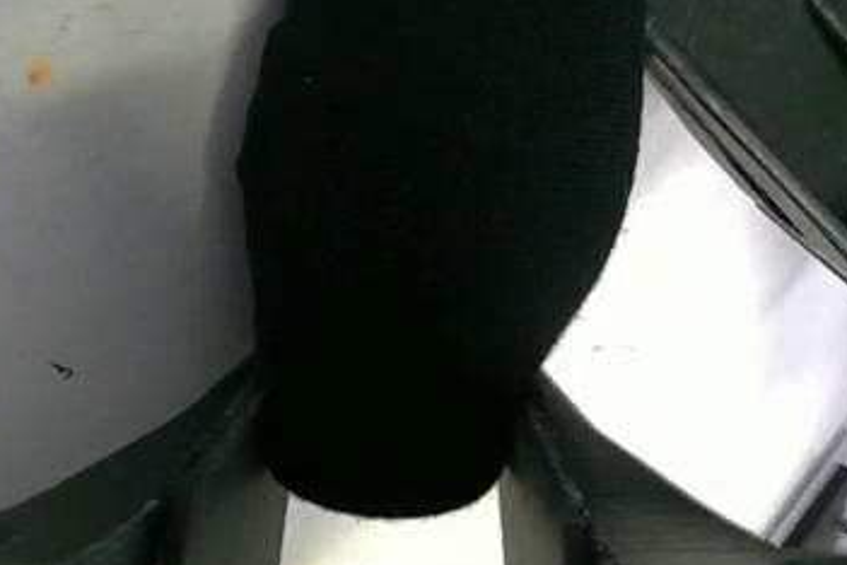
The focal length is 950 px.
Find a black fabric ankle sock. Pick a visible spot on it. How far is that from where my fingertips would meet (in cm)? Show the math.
Where the fingertips would meet: pixel (395, 367), depth ~ 14.9 cm
Black fabric ankle sock: pixel (440, 158), depth ~ 11.9 cm
Ahead = object depth - fingertip depth = 11.9 - 14.9 = -3.0 cm
Right of the fingertips ~ 0.7 cm
Down from the fingertips ~ -3.0 cm
Total distance = sqrt(ahead**2 + right**2 + down**2) = sqrt((-3.0)**2 + 0.7**2 + (-3.0)**2) = 4.3 cm
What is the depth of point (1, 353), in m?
0.115
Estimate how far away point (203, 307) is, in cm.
13.8
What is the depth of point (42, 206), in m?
0.113
